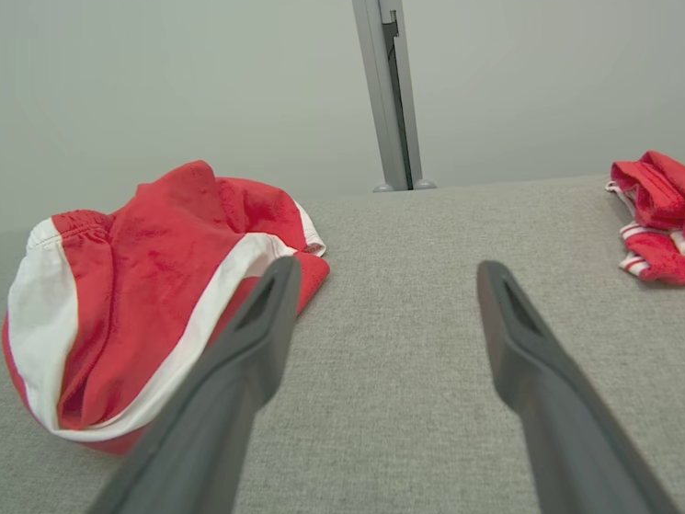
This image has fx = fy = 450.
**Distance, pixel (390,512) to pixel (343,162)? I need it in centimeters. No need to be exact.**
63 centimeters.

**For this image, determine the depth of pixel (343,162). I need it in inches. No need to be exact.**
30 inches.

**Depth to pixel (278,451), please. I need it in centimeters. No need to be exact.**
22 centimeters.

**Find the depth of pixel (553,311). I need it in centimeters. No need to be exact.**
25 centimeters.

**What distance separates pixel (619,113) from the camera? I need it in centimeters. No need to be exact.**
61 centimeters.

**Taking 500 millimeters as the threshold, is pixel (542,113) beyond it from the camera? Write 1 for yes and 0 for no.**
1

